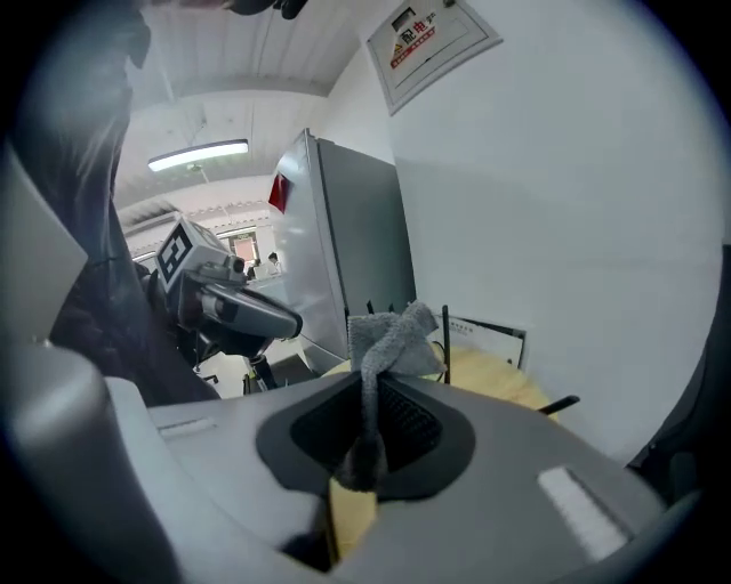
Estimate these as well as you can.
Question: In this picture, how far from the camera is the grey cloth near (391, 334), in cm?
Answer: About 10.8 centimeters

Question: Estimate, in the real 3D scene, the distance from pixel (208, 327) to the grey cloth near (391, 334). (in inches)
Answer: About 8.0 inches

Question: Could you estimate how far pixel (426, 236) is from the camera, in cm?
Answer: About 57.3 centimeters

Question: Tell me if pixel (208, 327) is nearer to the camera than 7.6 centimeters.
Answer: No

